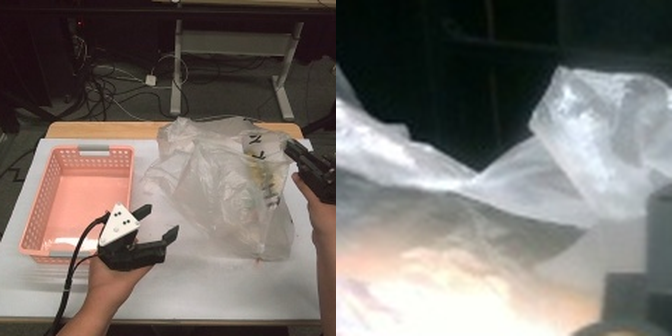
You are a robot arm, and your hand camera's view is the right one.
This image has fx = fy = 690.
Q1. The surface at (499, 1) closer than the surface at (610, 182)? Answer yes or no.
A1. no

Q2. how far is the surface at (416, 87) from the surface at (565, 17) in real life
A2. The surface at (565, 17) and the surface at (416, 87) are 0.37 m apart.

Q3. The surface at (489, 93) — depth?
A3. The distance between the lens and the surface at (489, 93) is 1.64 m.

